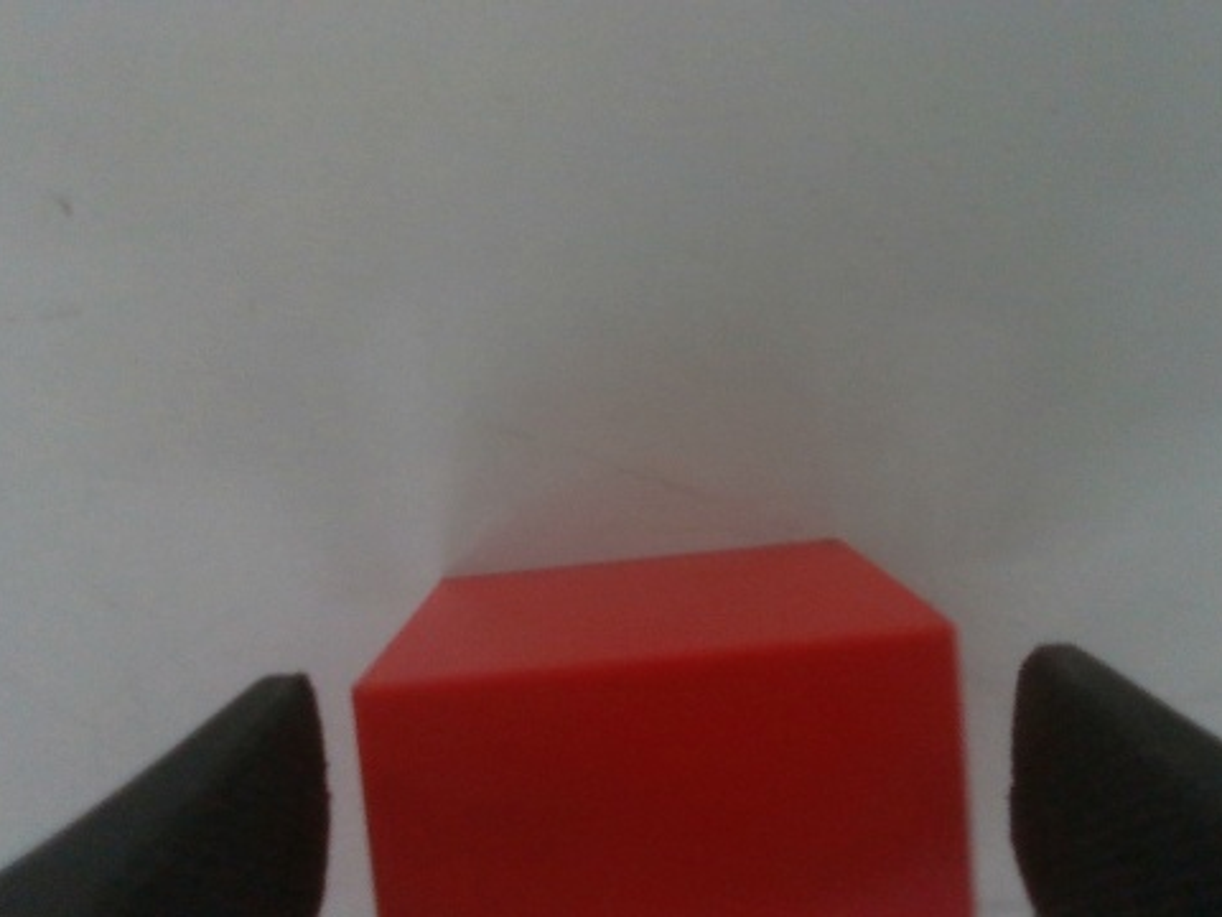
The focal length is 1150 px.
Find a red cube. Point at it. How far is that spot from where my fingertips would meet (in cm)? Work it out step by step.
Where the fingertips would meet: pixel (692, 741), depth: about 11.9 cm
Red cube: pixel (655, 752), depth: about 10.3 cm
Forward = object depth - fingertip depth = 10.3 - 11.9 = -1.6 cm
Right of the fingertips: about -0.4 cm
Down from the fingertips: about -0.3 cm
Total distance = sqrt(forward^2 + right^2 + down^2) = sqrt((-1.6)^2 + (-0.4)^2 + (-0.3)^2) = 1.7 cm
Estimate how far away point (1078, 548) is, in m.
0.150
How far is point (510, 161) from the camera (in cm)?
14.5
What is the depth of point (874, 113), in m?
0.146
